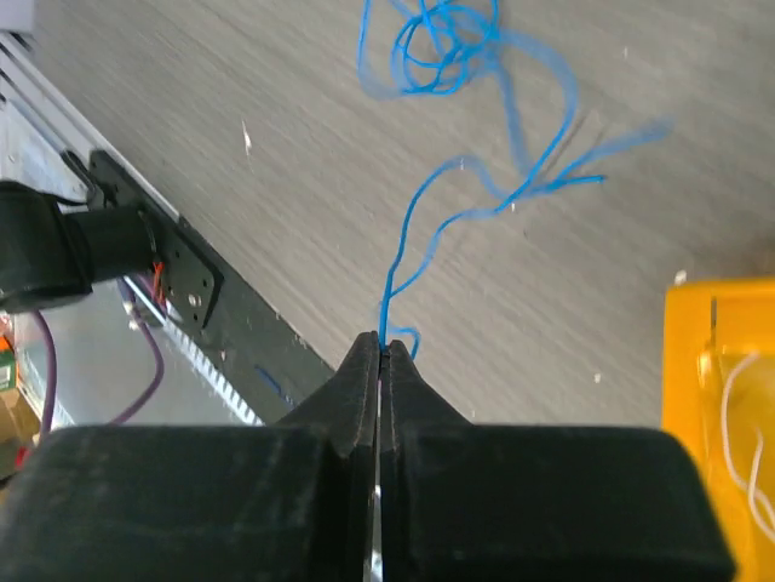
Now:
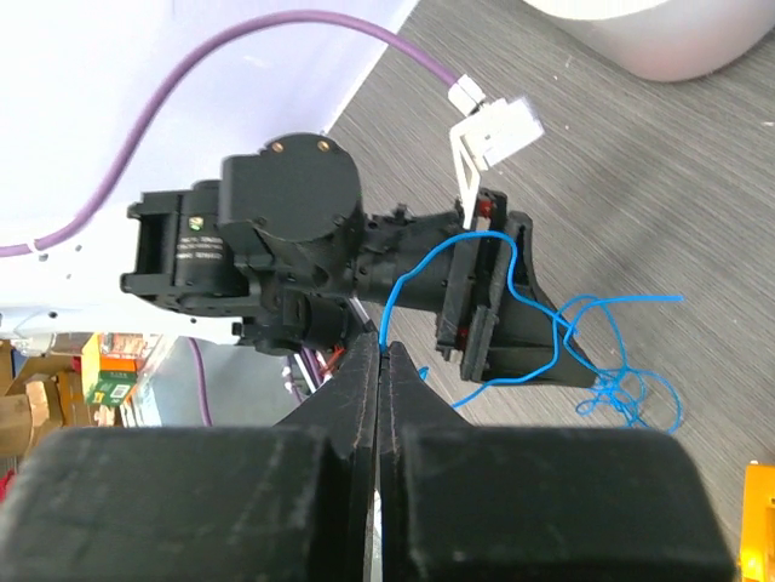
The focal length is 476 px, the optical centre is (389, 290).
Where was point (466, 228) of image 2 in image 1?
out of view
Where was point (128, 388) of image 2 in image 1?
[10, 368]
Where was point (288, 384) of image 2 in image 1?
[134, 323]
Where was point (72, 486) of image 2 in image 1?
on the gripper
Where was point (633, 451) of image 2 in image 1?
on the gripper
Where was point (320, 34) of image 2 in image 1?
out of view
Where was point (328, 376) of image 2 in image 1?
[166, 301]
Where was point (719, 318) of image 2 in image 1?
[602, 53]
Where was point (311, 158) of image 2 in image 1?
moved
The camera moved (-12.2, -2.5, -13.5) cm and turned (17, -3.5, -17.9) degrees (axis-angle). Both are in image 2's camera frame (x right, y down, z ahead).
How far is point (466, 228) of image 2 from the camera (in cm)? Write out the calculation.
Same point in image 1: out of view, so can't triangulate
Depth by eye ≈ 26.3 cm
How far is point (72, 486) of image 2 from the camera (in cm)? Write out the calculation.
Same point in image 1: it moves with the camera, so can't triangulate
Depth by eye ≈ 3.2 cm
